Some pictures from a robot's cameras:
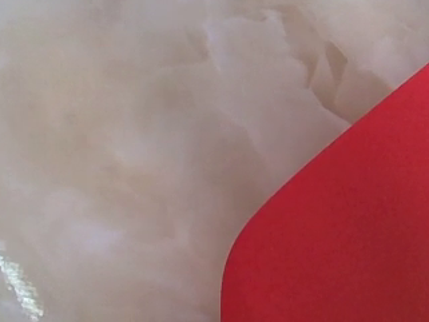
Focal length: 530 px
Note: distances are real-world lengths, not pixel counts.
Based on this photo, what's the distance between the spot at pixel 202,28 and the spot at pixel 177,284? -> Around 0.079 m, point to point.
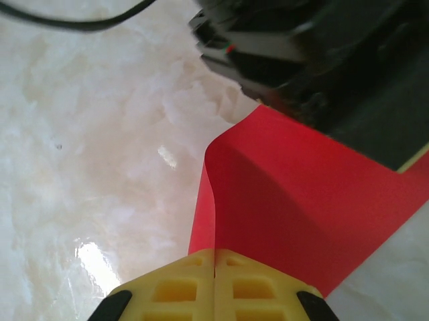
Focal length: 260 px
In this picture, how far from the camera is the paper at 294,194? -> Roughly 0.140 m.
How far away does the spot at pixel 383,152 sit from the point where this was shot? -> Maybe 0.080 m.
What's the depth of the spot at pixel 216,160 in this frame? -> Around 0.153 m.
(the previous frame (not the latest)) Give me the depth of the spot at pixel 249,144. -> That's 0.156 m.
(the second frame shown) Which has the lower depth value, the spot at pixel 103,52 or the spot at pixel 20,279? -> The spot at pixel 20,279 sits closer.
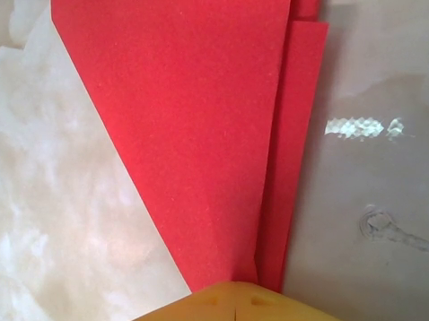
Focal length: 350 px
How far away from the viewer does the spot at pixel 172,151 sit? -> It's 0.098 m away.
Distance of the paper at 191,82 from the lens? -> It's roughly 0.092 m from the lens.
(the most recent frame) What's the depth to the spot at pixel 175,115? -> The camera is 0.096 m from the spot at pixel 175,115.
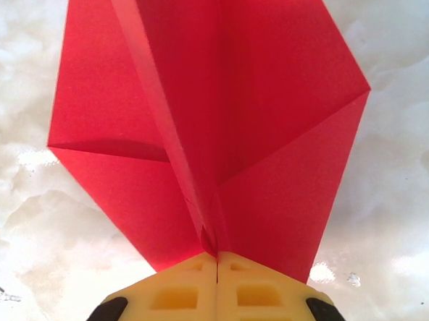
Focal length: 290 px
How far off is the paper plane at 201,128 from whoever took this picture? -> Roughly 0.108 m from the viewpoint.
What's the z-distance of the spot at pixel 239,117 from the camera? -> It's about 0.110 m away.
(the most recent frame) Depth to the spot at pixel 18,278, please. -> Its depth is about 0.123 m.
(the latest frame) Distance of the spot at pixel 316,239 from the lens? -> The spot at pixel 316,239 sits about 0.116 m away.
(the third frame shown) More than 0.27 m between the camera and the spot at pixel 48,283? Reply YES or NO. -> NO
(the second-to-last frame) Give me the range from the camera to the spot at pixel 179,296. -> It's roughly 0.106 m from the lens.
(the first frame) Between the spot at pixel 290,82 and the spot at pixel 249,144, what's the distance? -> Somewhere around 0.027 m.
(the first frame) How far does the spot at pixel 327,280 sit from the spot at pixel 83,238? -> approx 0.067 m
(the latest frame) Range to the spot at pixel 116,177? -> That's 0.114 m.
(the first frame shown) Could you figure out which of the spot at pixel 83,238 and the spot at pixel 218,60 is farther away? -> The spot at pixel 218,60 is further.
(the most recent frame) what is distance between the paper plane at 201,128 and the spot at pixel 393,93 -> ~0.074 m
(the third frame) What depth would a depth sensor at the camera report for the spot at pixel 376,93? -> The camera is 0.069 m from the spot at pixel 376,93.
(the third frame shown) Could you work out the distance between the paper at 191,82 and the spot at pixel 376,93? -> Roughly 0.045 m.
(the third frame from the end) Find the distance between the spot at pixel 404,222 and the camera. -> 0.127 m from the camera.
